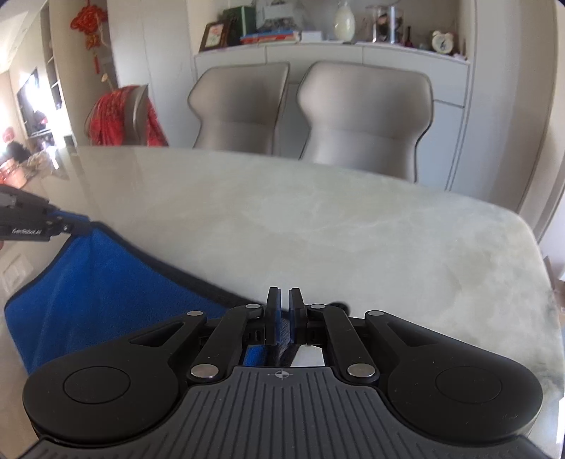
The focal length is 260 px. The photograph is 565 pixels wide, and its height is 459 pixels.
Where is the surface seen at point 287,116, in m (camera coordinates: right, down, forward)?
(0.015, -0.466, 0.984)

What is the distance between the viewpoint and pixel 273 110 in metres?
0.871

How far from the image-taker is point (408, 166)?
0.786 m

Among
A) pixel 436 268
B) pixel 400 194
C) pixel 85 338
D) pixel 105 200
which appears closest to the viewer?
pixel 85 338

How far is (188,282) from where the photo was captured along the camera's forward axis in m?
0.220

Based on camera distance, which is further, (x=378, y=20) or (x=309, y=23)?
(x=309, y=23)

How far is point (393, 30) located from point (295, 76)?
0.510m

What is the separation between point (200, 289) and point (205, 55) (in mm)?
1292

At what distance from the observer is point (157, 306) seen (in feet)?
0.654

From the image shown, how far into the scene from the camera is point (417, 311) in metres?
0.191

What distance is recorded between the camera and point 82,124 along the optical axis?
218.1cm

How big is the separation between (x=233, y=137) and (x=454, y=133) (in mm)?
905

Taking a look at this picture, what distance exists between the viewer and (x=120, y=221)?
316mm

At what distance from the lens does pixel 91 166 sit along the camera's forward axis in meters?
0.512

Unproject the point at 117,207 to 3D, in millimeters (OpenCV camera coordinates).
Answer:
(-255, -41, 347)

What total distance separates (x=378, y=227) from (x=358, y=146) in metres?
0.679

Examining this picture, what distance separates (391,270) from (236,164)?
0.967ft

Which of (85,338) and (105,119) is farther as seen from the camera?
(105,119)

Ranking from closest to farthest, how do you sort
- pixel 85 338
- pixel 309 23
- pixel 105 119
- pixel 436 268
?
pixel 85 338 < pixel 436 268 < pixel 105 119 < pixel 309 23

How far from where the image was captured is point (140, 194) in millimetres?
369

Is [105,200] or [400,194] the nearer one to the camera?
[400,194]

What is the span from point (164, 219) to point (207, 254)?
0.098 meters

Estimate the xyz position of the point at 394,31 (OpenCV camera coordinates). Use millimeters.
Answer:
(490, -888, 832)
